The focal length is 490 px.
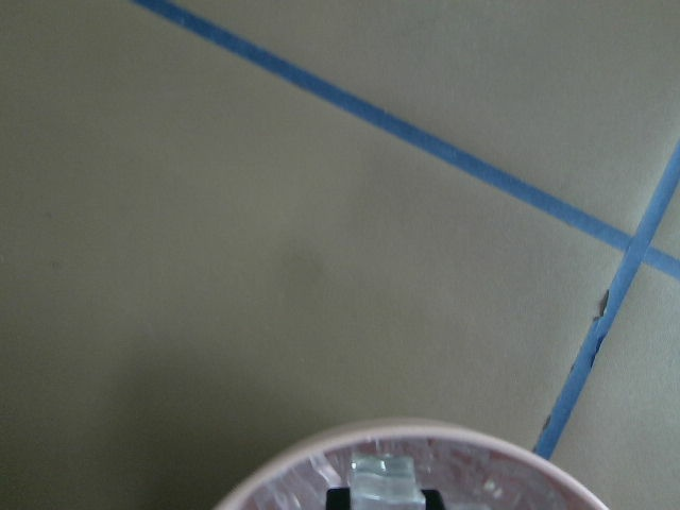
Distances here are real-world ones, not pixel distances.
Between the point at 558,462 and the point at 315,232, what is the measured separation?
0.189 metres

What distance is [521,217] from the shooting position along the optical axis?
0.280 meters

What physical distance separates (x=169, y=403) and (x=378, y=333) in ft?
0.404

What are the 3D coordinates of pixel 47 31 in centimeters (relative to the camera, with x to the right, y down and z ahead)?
(-16.8, -12.7, 27.9)

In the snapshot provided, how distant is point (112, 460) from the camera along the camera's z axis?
10.74 inches

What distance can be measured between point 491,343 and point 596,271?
7.3cm

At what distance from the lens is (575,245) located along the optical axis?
0.280 m

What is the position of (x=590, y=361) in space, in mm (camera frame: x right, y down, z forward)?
(141, 61, 278)

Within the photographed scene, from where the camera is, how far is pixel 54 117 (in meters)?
0.278

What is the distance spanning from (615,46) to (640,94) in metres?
0.031

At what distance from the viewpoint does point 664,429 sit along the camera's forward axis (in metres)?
0.277

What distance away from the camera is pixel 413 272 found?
278 millimetres

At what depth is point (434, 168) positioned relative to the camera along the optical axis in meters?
0.280

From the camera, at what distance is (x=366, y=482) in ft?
0.502

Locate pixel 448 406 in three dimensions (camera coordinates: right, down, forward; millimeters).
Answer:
(60, 86, 276)

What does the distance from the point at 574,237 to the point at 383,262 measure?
0.361ft

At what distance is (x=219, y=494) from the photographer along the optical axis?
0.272 metres

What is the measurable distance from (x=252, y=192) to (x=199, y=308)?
0.072 meters
